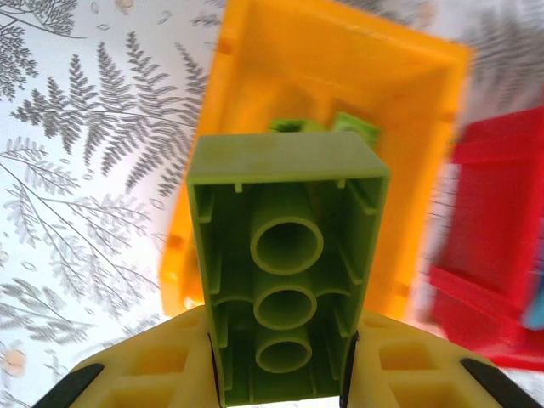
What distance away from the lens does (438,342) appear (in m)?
0.069

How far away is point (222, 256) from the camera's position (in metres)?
0.074

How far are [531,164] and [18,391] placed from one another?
1.116ft

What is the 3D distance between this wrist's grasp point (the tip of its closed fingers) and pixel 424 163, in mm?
112

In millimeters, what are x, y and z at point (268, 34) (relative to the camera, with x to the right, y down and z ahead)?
(-3, -88, 170)

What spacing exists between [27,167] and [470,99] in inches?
12.14

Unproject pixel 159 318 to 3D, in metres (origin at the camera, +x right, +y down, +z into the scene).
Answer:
(-0.079, 0.077, 0.224)

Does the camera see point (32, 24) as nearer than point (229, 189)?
No

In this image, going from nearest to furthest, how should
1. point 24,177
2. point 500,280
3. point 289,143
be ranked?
point 289,143, point 500,280, point 24,177

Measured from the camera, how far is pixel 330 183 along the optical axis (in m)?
0.071

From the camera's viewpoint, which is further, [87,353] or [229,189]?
[87,353]

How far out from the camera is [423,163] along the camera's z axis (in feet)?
0.531

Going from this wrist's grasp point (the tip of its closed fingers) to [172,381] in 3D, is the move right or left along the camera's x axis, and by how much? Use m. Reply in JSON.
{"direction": "left", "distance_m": 0.020}

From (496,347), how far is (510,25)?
227mm

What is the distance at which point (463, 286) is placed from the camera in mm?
207

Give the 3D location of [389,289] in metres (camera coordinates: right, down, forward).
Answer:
(0.058, 0.043, 0.166)

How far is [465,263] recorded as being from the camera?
0.219m

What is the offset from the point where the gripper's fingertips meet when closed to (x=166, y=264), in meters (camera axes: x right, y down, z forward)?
(-0.050, -0.008, 0.053)

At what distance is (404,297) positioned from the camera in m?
0.163

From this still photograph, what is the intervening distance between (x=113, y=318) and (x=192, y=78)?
0.168 metres

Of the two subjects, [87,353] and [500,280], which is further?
[87,353]

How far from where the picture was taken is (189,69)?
215 mm

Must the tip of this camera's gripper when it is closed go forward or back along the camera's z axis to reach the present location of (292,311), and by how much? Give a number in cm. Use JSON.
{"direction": "back", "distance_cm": 1.8}

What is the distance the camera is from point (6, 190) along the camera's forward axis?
0.206 meters

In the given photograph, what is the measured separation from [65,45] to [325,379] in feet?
0.776

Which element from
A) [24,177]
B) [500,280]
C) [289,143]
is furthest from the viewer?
[24,177]

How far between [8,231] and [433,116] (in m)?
0.259
